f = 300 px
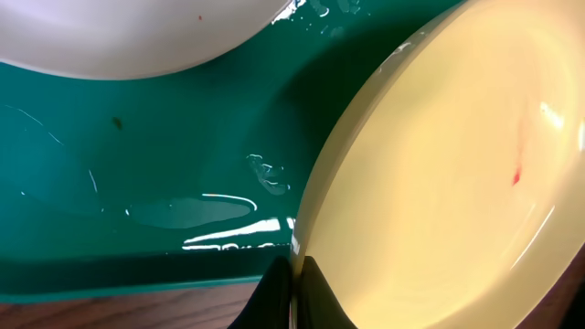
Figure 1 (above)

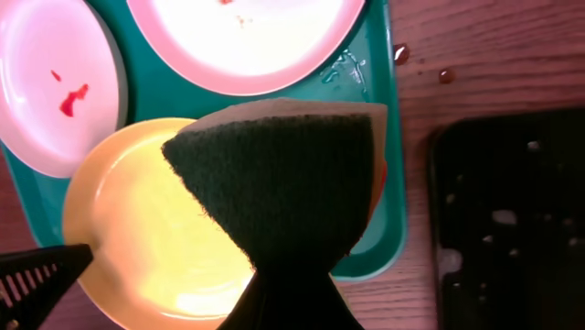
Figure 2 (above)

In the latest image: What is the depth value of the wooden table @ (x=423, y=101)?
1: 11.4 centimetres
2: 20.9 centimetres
2

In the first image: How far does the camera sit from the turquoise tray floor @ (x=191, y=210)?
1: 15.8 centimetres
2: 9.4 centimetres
1

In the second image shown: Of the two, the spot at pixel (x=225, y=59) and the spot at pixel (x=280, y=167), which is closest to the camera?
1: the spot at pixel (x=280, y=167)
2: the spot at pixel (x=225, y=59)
1

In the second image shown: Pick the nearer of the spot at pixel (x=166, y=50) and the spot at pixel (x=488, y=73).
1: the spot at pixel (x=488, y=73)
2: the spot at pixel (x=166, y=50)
1

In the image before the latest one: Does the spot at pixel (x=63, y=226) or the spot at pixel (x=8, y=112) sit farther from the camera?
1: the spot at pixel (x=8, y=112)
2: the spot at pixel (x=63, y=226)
2

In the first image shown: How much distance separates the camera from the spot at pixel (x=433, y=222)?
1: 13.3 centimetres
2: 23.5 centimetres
1

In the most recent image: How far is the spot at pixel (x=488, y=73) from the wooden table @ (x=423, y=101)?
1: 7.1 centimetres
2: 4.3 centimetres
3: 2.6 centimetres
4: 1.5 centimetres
2

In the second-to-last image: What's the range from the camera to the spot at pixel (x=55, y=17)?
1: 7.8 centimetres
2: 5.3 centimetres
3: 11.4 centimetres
3

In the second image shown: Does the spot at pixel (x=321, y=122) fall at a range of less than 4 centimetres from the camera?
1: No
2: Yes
1

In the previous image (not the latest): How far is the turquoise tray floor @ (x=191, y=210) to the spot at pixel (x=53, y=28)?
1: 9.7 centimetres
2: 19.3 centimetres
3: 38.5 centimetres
1

